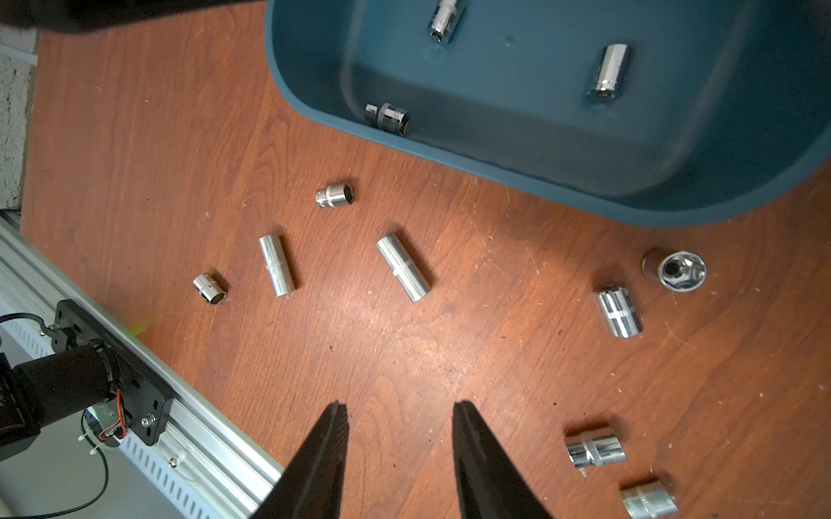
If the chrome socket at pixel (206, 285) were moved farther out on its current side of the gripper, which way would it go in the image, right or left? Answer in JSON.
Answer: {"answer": "left"}
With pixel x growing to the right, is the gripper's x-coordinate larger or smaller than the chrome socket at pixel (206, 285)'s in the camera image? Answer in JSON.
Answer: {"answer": "larger"}
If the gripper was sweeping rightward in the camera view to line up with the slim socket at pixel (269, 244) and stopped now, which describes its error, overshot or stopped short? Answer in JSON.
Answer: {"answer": "overshot"}
